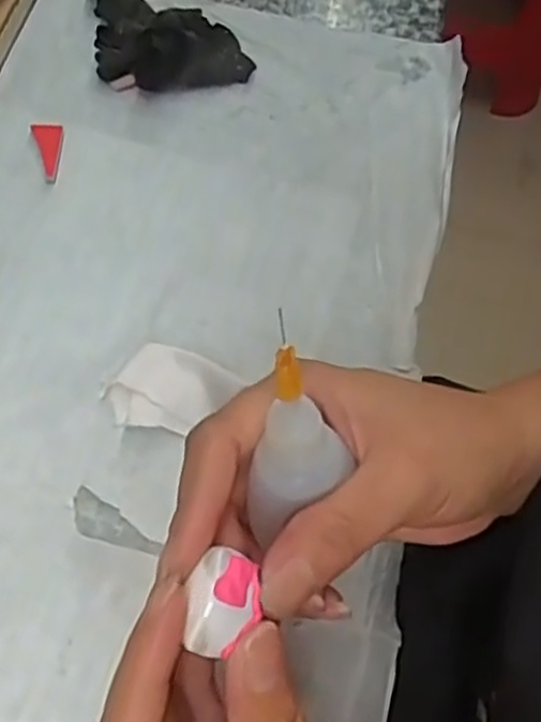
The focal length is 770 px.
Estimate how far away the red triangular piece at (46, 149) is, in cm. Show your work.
Edges: (50, 124), (50, 183)
True size ≈ 3.0 cm
Size in pixels = 183 - 124 = 59 px
Distance from the camera = focal length * true size / size in pixels = 770 * 3.0 / 59 = 39.2 cm
